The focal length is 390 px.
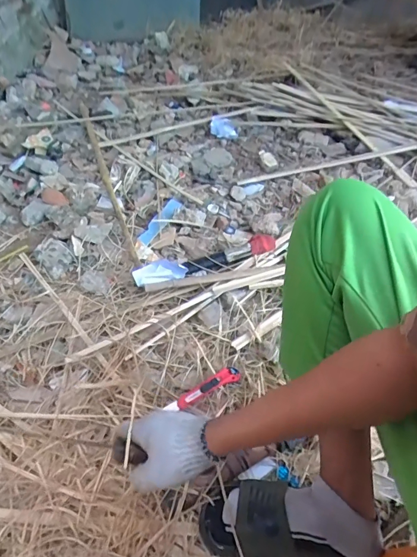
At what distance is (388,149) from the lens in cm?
121.6

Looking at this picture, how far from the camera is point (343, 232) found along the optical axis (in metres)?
0.482

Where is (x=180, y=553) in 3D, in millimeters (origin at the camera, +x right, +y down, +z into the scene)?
(-45, 439, 625)

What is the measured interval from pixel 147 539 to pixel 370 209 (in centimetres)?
60.4

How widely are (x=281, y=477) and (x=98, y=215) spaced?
0.831 meters

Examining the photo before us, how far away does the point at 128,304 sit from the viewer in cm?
89.2

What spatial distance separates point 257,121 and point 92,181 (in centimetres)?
62.8

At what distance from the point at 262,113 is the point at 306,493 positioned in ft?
4.094

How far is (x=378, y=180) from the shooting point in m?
1.145

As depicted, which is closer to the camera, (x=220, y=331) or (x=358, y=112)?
(x=220, y=331)

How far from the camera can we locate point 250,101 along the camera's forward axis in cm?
146.6

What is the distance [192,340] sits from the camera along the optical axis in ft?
2.748

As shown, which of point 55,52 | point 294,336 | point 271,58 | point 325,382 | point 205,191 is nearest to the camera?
point 325,382

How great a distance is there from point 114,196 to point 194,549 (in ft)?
3.047

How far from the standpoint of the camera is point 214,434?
0.458 meters

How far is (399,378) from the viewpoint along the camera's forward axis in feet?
1.271

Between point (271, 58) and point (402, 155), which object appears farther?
point (271, 58)

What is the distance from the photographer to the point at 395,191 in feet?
3.675

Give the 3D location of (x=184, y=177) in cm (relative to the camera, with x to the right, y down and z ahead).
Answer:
(-7.7, -32.4, 125.1)

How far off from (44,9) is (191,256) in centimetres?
180.6

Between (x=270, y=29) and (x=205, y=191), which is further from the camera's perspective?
(x=270, y=29)

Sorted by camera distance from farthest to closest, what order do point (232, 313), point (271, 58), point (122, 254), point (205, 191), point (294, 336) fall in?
point (271, 58)
point (205, 191)
point (122, 254)
point (232, 313)
point (294, 336)

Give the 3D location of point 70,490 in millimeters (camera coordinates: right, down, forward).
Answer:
(-226, 346, 639)
